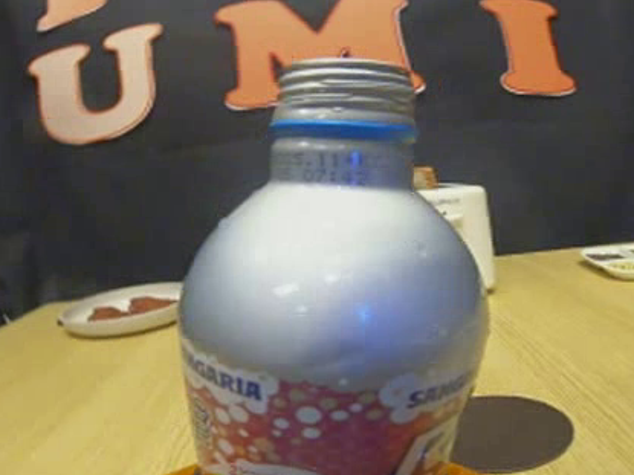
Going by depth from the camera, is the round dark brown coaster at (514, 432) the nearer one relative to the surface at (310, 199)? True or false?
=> false
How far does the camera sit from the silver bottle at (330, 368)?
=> I'd estimate 8.2 cm.
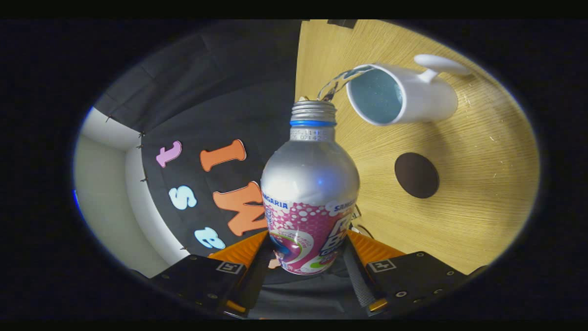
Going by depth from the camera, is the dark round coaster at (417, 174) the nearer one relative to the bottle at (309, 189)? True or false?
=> false
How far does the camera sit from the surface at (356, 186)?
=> I'd estimate 9.2 cm.
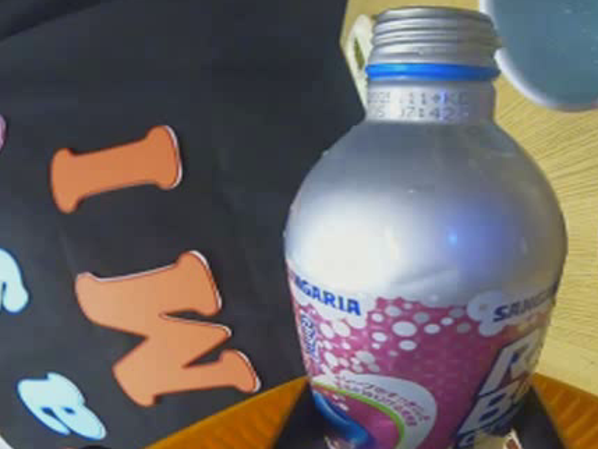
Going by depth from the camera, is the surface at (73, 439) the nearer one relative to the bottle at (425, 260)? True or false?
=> false
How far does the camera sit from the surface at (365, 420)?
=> I'd estimate 10.5 cm.
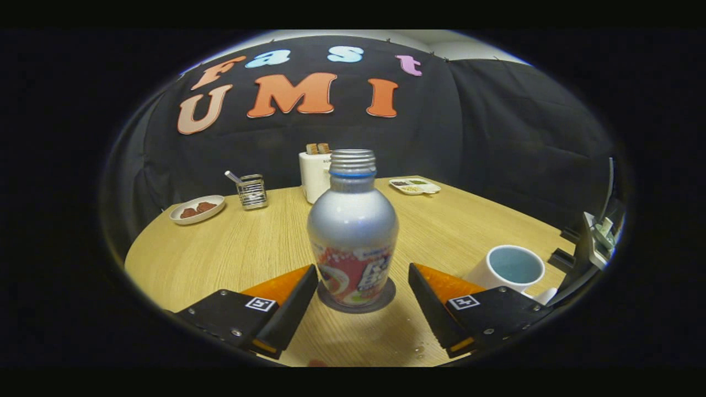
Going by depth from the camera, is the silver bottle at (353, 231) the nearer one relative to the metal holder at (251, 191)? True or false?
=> true
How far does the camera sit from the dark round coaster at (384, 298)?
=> I'd estimate 16.5 cm.
